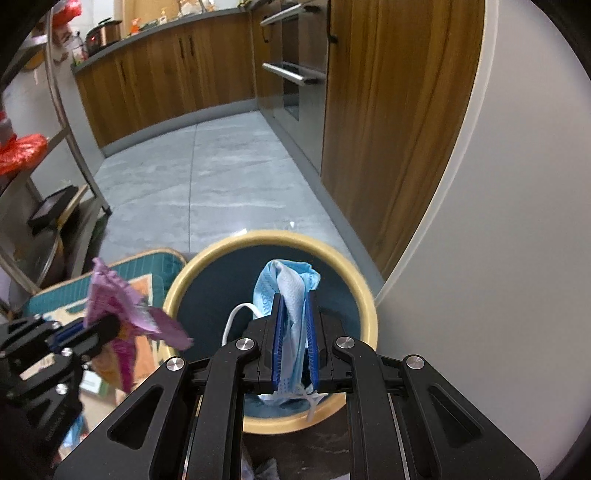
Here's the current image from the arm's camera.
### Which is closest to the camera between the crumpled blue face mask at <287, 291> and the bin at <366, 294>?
the crumpled blue face mask

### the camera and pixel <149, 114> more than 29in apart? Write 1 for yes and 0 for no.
1

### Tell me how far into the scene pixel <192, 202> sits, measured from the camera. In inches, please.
30.4in

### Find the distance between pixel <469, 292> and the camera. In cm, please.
12.9cm

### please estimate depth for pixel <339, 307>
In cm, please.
31.1cm

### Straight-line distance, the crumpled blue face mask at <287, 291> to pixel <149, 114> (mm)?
1638mm

